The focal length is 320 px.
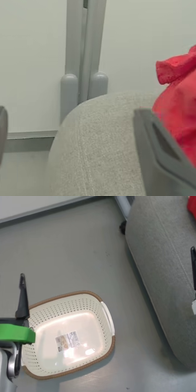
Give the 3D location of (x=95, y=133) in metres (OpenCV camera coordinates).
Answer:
(-0.004, 0.042, 0.373)

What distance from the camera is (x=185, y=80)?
0.261 metres

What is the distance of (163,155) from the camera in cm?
9.1

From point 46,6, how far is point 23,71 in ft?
0.489

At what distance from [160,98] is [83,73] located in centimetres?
40.3

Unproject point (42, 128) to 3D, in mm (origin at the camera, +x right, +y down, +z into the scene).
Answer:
(-135, 75, 760)

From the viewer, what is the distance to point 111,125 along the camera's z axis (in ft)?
1.236

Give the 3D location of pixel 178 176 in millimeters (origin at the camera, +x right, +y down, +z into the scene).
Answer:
(20, 20, 84)

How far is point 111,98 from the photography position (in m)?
0.436

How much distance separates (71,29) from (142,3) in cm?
15.2

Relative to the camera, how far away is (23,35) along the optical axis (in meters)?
0.627

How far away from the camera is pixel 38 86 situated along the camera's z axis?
2.279 ft

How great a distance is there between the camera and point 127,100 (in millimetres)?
422

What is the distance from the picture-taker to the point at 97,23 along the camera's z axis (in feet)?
2.123

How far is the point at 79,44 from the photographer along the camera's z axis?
26.24 inches
